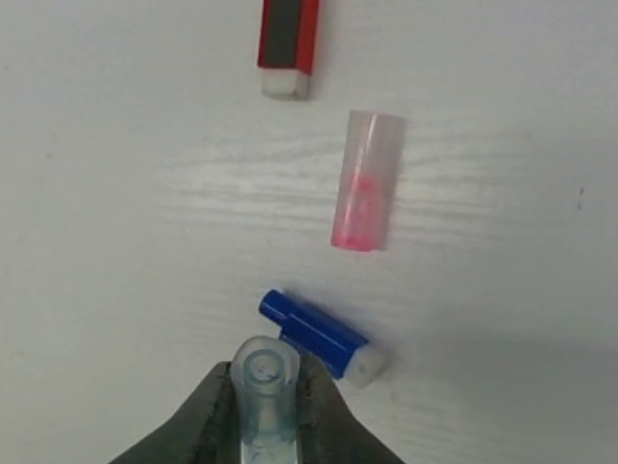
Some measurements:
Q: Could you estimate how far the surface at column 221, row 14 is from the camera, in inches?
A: Around 8.5 inches
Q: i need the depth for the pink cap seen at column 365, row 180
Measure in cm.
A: Around 19.4 centimetres
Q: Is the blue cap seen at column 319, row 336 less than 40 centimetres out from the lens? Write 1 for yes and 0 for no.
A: 1
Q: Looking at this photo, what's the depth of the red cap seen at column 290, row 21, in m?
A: Around 0.194 metres
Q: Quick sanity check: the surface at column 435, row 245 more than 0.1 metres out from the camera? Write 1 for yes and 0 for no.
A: 1
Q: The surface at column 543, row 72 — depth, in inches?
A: Around 6.9 inches
